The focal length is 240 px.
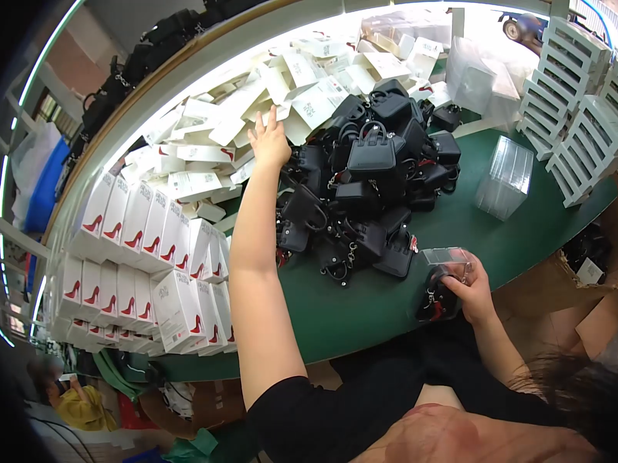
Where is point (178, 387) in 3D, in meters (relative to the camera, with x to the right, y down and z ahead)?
(-0.607, 0.673, 0.766)

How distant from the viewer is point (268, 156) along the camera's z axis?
415 millimetres

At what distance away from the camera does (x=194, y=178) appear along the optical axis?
586mm

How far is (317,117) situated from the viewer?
1.774ft

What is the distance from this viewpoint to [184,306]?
372 millimetres

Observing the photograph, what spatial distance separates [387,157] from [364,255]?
229mm

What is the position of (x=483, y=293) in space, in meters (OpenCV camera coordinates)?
(0.273, 0.100, 0.292)

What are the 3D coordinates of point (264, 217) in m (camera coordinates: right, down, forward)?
(-0.071, -0.022, 0.374)

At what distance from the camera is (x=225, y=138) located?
1.661 ft

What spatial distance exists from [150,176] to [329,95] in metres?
0.57

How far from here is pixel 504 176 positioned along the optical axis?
0.33 m

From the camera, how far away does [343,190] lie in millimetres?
424

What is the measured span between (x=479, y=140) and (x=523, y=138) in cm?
17.4

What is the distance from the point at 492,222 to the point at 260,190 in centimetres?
52.8

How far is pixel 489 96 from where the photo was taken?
1.366 ft

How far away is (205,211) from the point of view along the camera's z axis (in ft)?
2.08

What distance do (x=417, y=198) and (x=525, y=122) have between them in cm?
43.9
